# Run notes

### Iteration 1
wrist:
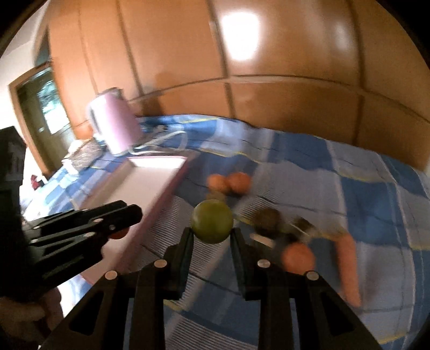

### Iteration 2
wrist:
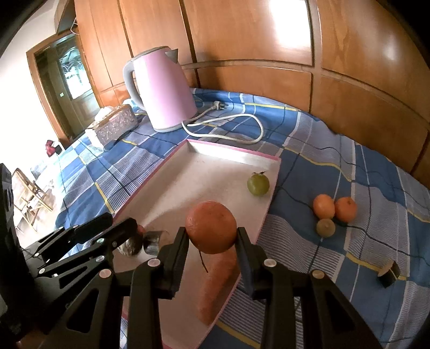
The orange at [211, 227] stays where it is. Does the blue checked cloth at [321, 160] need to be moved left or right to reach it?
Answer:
left
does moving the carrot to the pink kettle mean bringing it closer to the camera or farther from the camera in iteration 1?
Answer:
farther
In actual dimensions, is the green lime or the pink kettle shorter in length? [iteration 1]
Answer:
green lime
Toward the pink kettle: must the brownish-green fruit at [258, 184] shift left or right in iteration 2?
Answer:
left
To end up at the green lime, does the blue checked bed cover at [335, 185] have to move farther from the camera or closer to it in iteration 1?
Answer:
closer
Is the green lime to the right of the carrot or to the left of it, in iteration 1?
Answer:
left
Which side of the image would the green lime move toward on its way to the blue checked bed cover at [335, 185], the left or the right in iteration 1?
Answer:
right
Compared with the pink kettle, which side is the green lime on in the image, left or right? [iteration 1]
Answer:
right
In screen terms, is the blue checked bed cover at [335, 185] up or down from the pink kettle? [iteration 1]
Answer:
down
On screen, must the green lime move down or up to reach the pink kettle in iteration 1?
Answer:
up
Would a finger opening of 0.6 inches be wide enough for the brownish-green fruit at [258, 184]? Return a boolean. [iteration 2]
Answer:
false
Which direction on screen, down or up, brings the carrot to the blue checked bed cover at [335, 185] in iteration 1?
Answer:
up
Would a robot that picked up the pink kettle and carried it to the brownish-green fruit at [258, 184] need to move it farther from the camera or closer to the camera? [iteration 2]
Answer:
closer
